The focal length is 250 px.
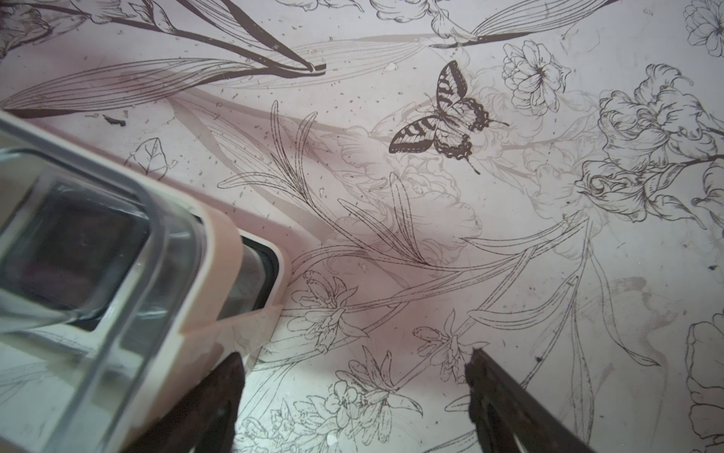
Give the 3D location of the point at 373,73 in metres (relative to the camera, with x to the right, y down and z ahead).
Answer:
(0.014, -0.109, 0.199)

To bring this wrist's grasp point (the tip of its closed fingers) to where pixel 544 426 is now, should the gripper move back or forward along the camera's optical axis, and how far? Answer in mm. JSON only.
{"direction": "back", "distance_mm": 33}

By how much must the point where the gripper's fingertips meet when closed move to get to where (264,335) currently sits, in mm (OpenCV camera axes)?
(-50, 6, 42)

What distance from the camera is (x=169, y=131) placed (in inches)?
7.14

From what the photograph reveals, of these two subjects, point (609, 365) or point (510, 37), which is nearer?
point (609, 365)

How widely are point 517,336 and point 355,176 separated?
0.470 feet

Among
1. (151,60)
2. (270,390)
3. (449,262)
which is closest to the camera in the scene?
(270,390)

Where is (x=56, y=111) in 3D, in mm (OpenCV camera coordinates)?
(-214, -74, 181)

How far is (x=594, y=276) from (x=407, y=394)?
0.146 m

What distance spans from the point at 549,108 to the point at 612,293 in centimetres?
13.2

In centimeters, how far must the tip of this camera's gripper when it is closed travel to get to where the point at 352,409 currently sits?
7.5

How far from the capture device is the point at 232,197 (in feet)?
0.568

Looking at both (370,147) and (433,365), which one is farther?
(370,147)

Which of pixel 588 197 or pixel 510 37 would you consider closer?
pixel 588 197

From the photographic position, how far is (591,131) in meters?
0.196

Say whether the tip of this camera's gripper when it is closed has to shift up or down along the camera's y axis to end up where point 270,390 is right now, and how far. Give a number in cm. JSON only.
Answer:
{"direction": "down", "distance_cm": 4.1}

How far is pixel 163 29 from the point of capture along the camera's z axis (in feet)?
0.654

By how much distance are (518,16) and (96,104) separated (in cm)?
34.0

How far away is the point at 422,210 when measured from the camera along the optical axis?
0.581 feet

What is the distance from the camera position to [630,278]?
17.2cm

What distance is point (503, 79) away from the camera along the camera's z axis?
203 mm

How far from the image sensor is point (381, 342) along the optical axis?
158 millimetres

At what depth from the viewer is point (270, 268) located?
0.162 meters

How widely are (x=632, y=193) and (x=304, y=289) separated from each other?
9.59 inches

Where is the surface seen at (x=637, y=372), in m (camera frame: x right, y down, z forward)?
(0.177, 0.088, 0.160)

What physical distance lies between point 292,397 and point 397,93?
206mm

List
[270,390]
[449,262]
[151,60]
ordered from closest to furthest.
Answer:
[270,390] < [449,262] < [151,60]
